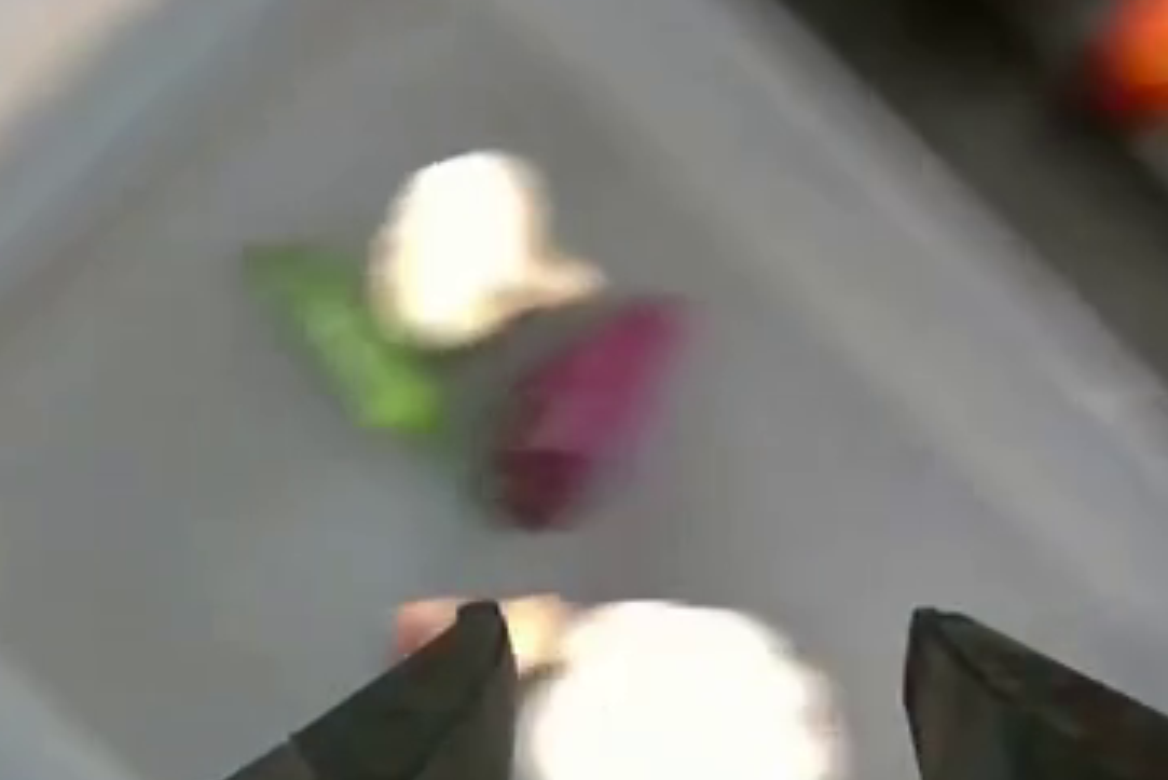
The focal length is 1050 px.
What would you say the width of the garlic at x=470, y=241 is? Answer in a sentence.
It measures about 4.2cm.
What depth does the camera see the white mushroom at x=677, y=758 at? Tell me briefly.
18.6cm or so.
